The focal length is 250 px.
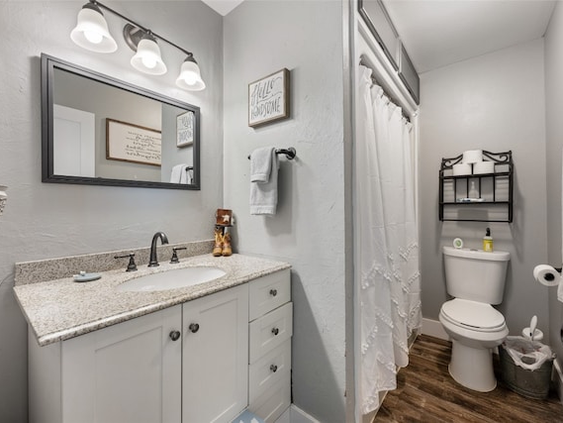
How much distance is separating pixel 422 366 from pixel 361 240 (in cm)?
137

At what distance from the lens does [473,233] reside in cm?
210

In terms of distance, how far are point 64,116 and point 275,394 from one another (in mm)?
1626

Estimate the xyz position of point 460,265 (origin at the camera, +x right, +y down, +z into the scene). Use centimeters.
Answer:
(144, 44, 199)

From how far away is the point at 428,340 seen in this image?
223 cm

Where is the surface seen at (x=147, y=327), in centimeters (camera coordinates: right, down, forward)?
(-41, 35, 75)

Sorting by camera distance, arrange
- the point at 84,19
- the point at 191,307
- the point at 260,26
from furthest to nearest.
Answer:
the point at 260,26
the point at 84,19
the point at 191,307

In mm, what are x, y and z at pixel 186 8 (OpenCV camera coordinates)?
(-587, -1255, 1520)

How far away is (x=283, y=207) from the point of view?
1379mm

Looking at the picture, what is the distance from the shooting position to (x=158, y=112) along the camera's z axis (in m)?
1.40

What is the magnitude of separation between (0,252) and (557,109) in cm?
301

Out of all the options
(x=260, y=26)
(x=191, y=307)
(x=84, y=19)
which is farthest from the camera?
(x=260, y=26)

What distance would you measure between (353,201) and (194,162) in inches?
39.3

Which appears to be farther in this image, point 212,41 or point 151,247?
point 212,41

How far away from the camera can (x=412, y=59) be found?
2163 millimetres

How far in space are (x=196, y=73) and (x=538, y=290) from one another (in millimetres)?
2842

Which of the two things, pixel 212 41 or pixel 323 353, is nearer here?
pixel 323 353

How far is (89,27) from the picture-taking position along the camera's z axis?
102cm

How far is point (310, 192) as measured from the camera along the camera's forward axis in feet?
4.18

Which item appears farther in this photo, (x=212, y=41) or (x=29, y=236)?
(x=212, y=41)

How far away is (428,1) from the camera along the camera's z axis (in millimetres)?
1536

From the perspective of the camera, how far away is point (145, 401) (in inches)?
29.4

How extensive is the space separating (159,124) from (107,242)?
697 millimetres
